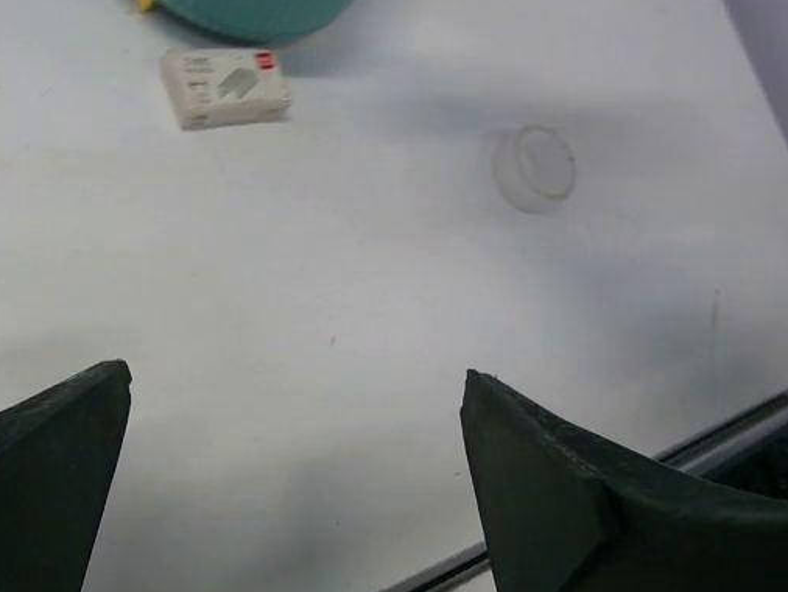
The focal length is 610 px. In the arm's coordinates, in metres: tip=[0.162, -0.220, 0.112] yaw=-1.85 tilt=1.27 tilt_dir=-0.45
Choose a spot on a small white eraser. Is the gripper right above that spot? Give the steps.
Small white eraser: at (217, 86)
Going straight down, the gripper lands at: (170, 435)
Error right in the picture ~ 0.001 m
Error up in the picture ~ 0.151 m
Picture right, in the arm's axes = (cos(yaw), sin(yaw)) = (cos(-1.85), sin(-1.85)) = (-0.276, -0.961)
Picture up, in the arm's axes = (-sin(yaw), cos(yaw)) = (0.961, -0.276)
Move = error right * picture right + error up * picture up = 0.001 * (-0.276, -0.961) + 0.151 * (0.961, -0.276) = (0.145, -0.043) m
Target = tip + move = (0.162, -0.220) + (0.145, -0.043) = (0.307, -0.263) m
Length of the move = sqrt(0.145**2 + (-0.043)**2) = 0.151 m
Lined up (within 0.02 m)? 0.151 >= 0.02, so no
